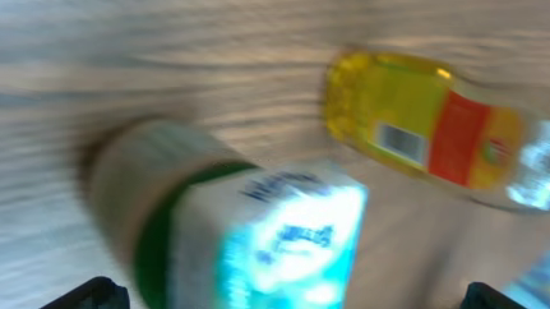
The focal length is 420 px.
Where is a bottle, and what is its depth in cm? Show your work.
Position in the image: (499, 141)
Endpoints: (489, 204), (517, 85)
Apparent size = √((517 − 489)² + (204 − 85)²) = 122 px
Real size ≈ 5.6 cm
Distance from the camera = focal length × real size / apparent size = 420 × 5.6 / 122 = 19.3 cm
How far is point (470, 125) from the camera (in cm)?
19.0
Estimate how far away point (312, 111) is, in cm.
25.5
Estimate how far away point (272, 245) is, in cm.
10.7
